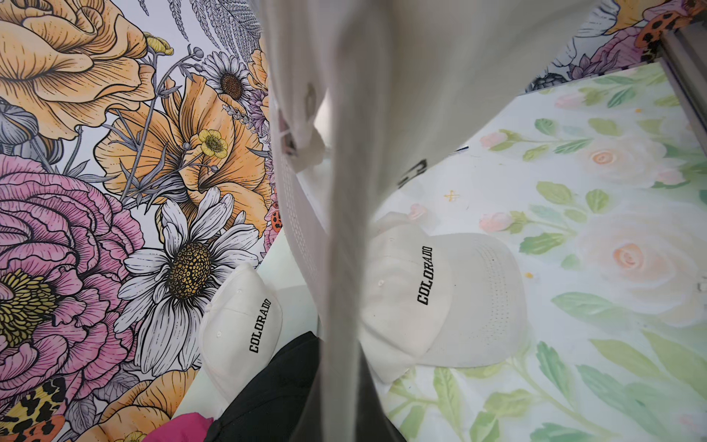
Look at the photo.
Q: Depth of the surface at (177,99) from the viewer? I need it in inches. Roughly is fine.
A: 19 in
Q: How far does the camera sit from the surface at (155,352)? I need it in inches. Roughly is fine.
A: 18 in
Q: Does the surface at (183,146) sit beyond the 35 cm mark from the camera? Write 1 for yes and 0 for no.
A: 1
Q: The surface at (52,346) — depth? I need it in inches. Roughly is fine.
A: 14 in
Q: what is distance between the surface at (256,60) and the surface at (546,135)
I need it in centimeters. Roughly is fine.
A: 66 cm
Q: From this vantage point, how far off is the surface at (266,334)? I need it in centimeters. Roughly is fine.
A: 41 cm
